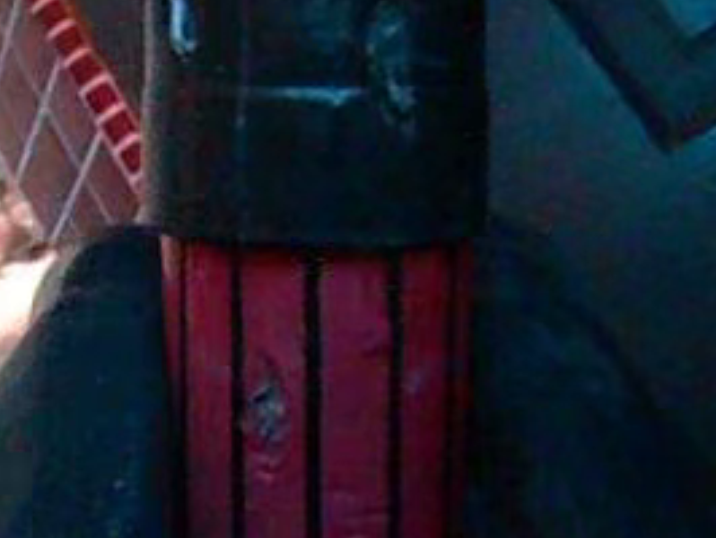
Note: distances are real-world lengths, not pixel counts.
How far is pixel (205, 450) from pixel (259, 151)?
approx. 0.019 m
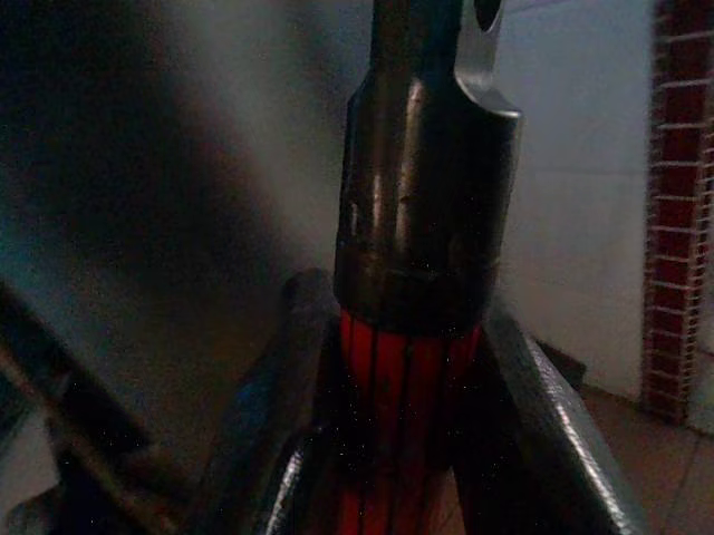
How far is pixel (618, 49) from pixel (447, 225)?
approx. 0.617 m
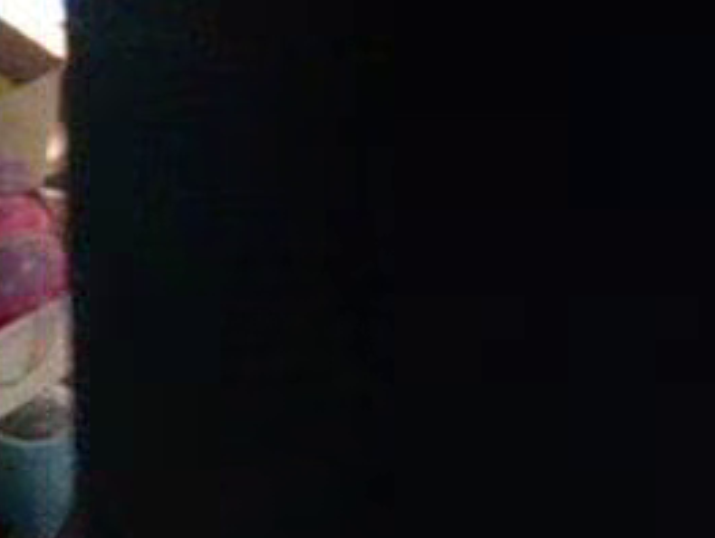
How far is pixel (42, 332) from pixel (153, 395)?
approx. 1.005 m
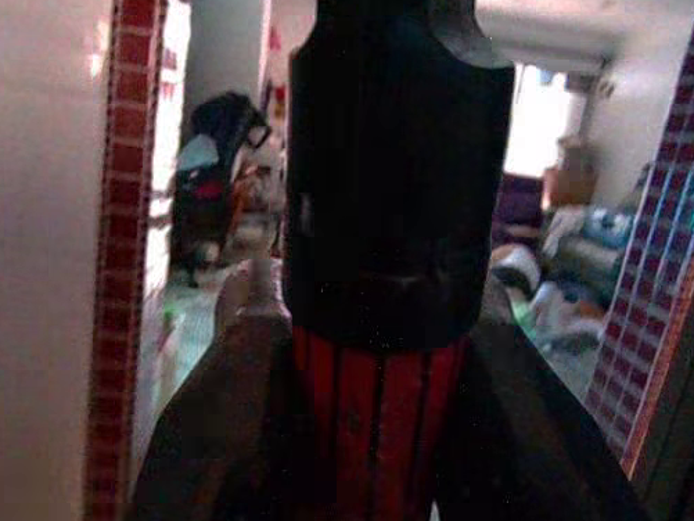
How far is pixel (79, 7) from pixel (438, 457)?
approx. 0.852 m
